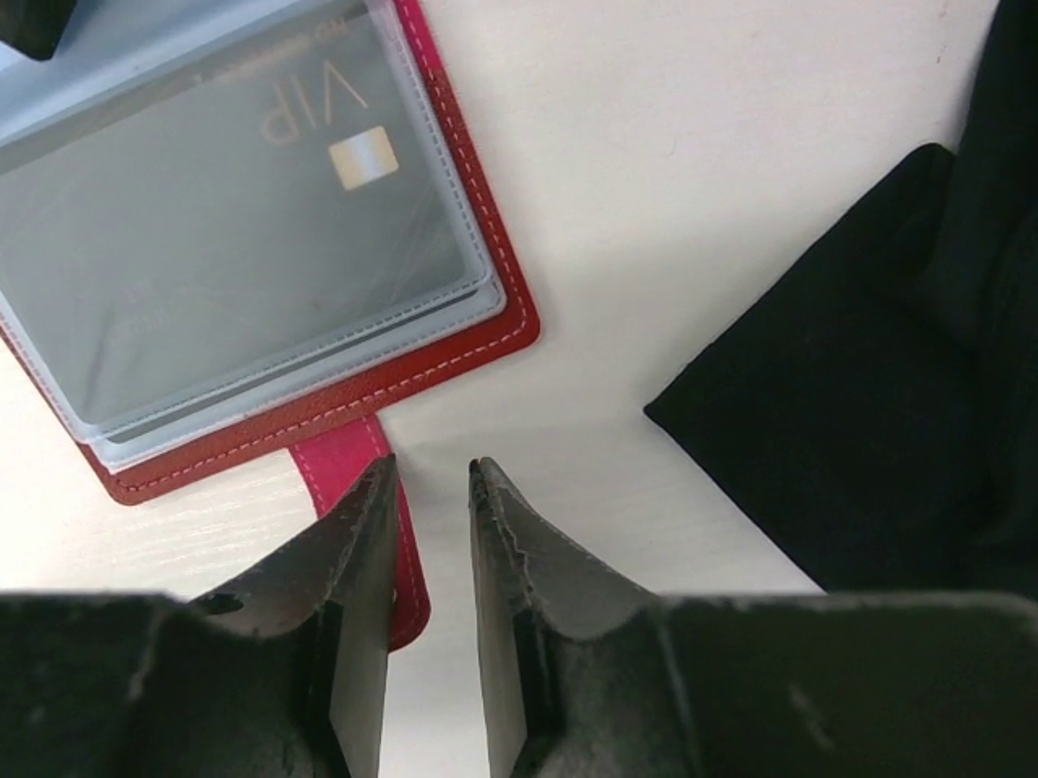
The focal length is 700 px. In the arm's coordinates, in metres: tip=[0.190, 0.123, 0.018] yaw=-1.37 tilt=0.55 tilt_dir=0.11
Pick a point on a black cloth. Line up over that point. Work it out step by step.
Black cloth: pixel (899, 412)
Where the gripper would land: (429, 447)
Error right in the picture ≈ 0.101 m
Error up in the picture ≈ 0.010 m
Picture right, in the arm's axes = (cos(yaw), sin(yaw)) = (cos(-1.37), sin(-1.37)) = (0.199, -0.980)
Picture up, in the arm's axes = (-sin(yaw), cos(yaw)) = (0.980, 0.199)
Move = error right × picture right + error up × picture up = 0.101 × (0.199, -0.980) + 0.010 × (0.980, 0.199) = (0.030, -0.097) m
Goal = tip + move = (0.190, 0.123) + (0.030, -0.097) = (0.220, 0.026) m
Length of the move = √(0.030² + (-0.097)²) = 0.102 m
Lined up already (within 0.02 m)? 0.102 ≥ 0.02, so no
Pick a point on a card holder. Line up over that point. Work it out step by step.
Card holder: pixel (440, 324)
Where the gripper would land: (429, 447)
Error right in the picture ≈ 0.001 m
Error up in the picture ≈ 0.031 m
Picture right, in the arm's axes = (cos(yaw), sin(yaw)) = (cos(-1.37), sin(-1.37)) = (0.199, -0.980)
Picture up, in the arm's axes = (-sin(yaw), cos(yaw)) = (0.980, 0.199)
Move = error right × picture right + error up × picture up = 0.001 × (0.199, -0.980) + 0.031 × (0.980, 0.199) = (0.031, 0.005) m
Goal = tip + move = (0.190, 0.123) + (0.031, 0.005) = (0.221, 0.128) m
Length of the move = √(0.031² + 0.005²) = 0.031 m
Lined up already (within 0.02 m)? 0.031 ≥ 0.02, so no
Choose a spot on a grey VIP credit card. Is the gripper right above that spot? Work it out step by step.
Grey VIP credit card: pixel (216, 227)
Where the gripper would land: (429, 447)
Error right in the picture ≈ -0.041 m
Error up in the picture ≈ 0.050 m
Picture right, in the arm's axes = (cos(yaw), sin(yaw)) = (cos(-1.37), sin(-1.37)) = (0.199, -0.980)
Picture up, in the arm's axes = (-sin(yaw), cos(yaw)) = (0.980, 0.199)
Move = error right × picture right + error up × picture up = -0.041 × (0.199, -0.980) + 0.050 × (0.980, 0.199) = (0.041, 0.050) m
Goal = tip + move = (0.190, 0.123) + (0.041, 0.050) = (0.231, 0.173) m
Length of the move = √(0.041² + 0.050²) = 0.065 m
Lined up (within 0.02 m)? 0.065 ≥ 0.02, so no
